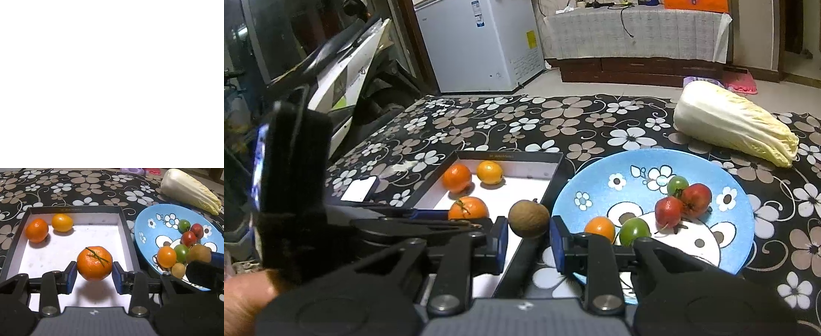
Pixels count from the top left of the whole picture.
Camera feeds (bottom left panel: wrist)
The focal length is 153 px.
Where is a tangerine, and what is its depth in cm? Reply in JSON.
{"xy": [94, 263], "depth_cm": 14.0}
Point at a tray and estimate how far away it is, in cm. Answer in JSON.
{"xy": [123, 224], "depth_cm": 25.0}
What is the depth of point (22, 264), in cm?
21.8
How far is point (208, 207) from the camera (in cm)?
33.5
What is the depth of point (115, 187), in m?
0.414
